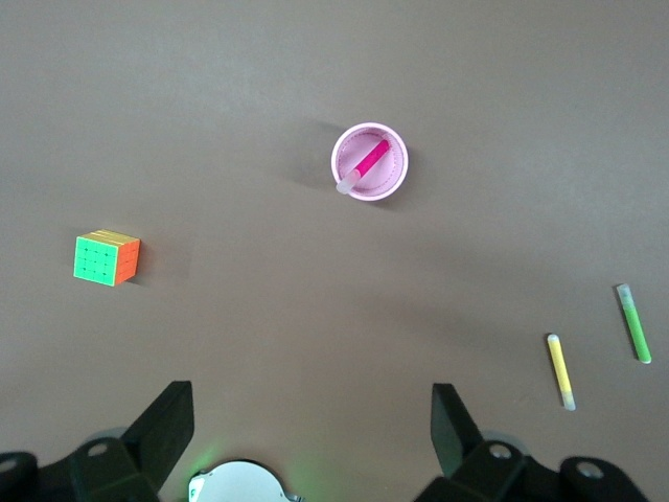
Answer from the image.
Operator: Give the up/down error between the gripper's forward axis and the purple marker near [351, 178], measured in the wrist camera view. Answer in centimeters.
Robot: up 12.5
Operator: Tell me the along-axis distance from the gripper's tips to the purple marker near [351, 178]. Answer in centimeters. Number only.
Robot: 33.0
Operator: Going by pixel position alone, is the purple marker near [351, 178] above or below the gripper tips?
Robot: Above.
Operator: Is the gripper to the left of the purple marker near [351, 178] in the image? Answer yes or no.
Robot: Yes.
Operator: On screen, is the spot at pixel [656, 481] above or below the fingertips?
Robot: Below.
